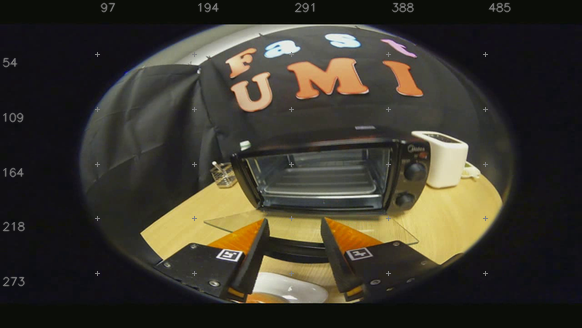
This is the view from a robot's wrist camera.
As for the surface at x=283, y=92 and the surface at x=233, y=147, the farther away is the surface at x=233, y=147.
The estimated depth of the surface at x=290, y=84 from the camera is 66.5 cm.
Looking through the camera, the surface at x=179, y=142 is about 72.4 cm away.
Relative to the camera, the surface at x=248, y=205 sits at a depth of 40.9 cm.
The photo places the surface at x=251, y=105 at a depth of 79.5 cm.
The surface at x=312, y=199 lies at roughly 29.5 cm from the camera.
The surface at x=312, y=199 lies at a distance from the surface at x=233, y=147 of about 89.2 cm.
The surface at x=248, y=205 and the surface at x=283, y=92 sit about 66.8 cm from each other.
